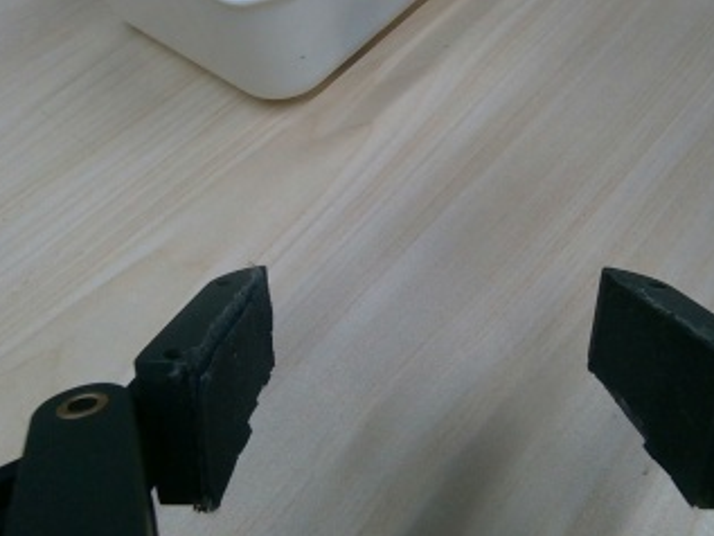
<question>If I'm looking through this camera, how far away is the white tray at pixel (x=275, y=52), in mm? No need to be exact. Tell me briefly.</question>
<answer>About 178 millimetres from the camera.</answer>
<question>How far is point (x=242, y=57) from where the picture was taken, in mm? No need to be exact. Answer in a sentence.</question>
<answer>It's 185 millimetres away.</answer>
<question>I'm trying to tell which is farther from the camera, point (x=251, y=161) or point (x=37, y=370). Answer in a sentence.</question>
<answer>Point (x=251, y=161), it's more distant.</answer>
<question>how far apart the white tray at pixel (x=275, y=52) and point (x=266, y=224)
I need it in mm. No need to be exact. Tell me briefly.</question>
<answer>Straight line: 62 millimetres.</answer>
<question>Is point (x=670, y=64) out past 100 millimetres from the camera? Write 1 for yes and 0 for no.</question>
<answer>1</answer>
<question>What is the distance between the camera and point (x=496, y=235), in mm? No need to be exact. Answer in a sentence.</question>
<answer>I'd say 160 millimetres.</answer>
